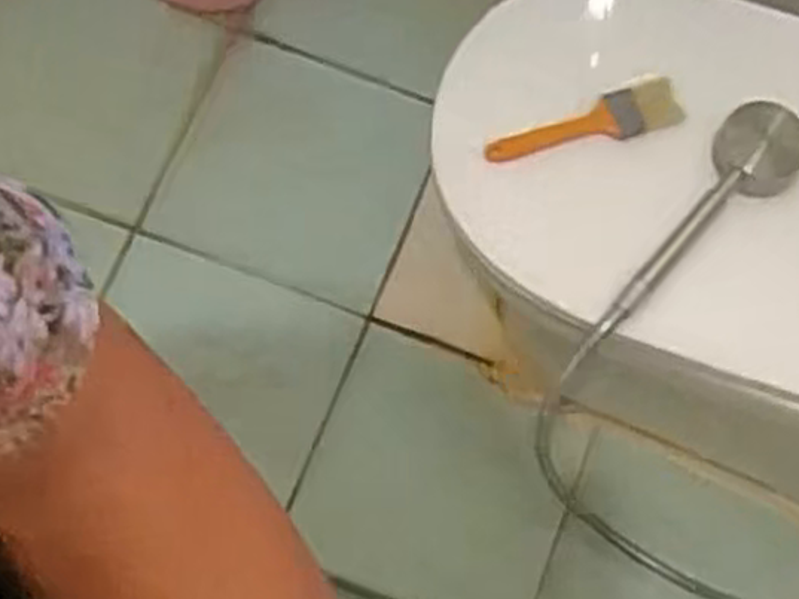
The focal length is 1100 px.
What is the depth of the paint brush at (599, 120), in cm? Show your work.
Opposite edges: (484, 158), (676, 96)
Physical size across the line of sight ~ 17.5 cm
Size in pixels = sqrt((676 - 484)**2 + (158 - 96)**2) = 202 px
Depth = focal length * physical size / size in pixels = 1100 * 17.5 / 202 = 95.3 cm
